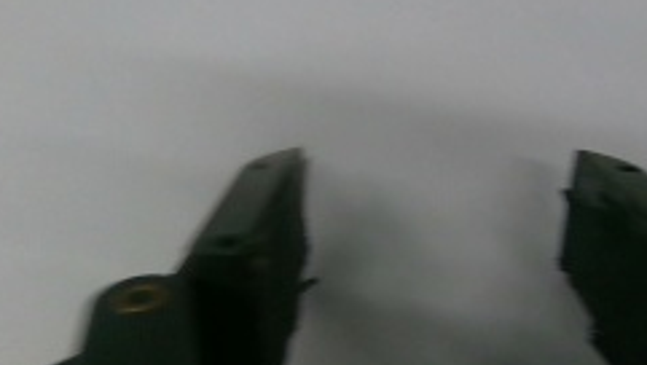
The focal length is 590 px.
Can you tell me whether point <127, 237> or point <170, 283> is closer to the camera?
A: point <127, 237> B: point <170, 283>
B
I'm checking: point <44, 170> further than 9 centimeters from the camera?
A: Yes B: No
A
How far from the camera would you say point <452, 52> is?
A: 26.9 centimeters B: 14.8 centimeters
B
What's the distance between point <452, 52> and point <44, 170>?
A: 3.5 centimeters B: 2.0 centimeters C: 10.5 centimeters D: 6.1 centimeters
C
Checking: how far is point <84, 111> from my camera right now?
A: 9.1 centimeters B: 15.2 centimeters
B
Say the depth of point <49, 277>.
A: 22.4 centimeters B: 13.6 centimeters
B
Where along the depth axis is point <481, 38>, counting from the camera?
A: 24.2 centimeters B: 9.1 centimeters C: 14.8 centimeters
C
